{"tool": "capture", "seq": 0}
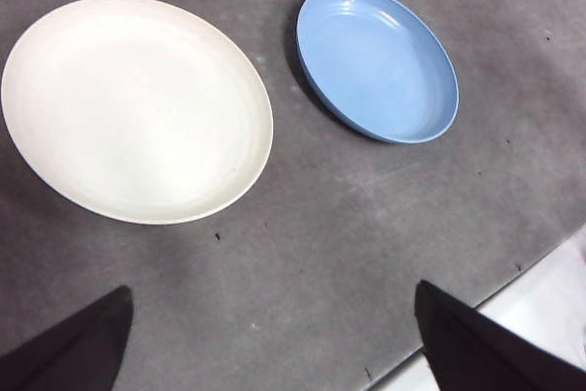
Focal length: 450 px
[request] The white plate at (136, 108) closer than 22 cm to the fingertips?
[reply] No
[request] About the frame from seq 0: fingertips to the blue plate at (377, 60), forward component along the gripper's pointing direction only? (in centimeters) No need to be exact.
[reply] 42 cm
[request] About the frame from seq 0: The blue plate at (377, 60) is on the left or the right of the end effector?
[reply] Right
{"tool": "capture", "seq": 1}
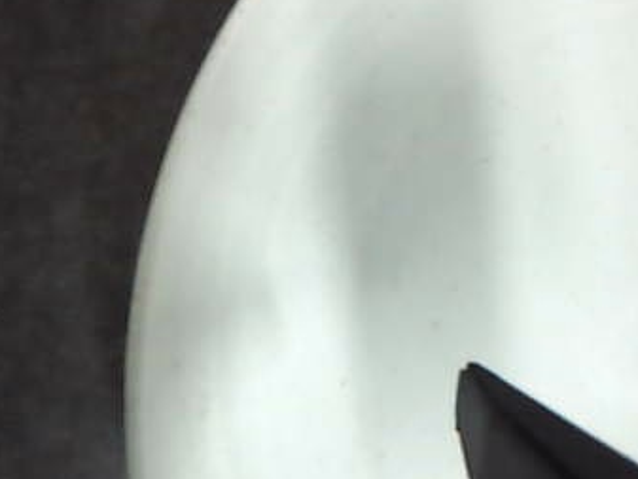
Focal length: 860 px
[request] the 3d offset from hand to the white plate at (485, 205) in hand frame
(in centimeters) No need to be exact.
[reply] 5 cm to the right / 1 cm up / 4 cm forward
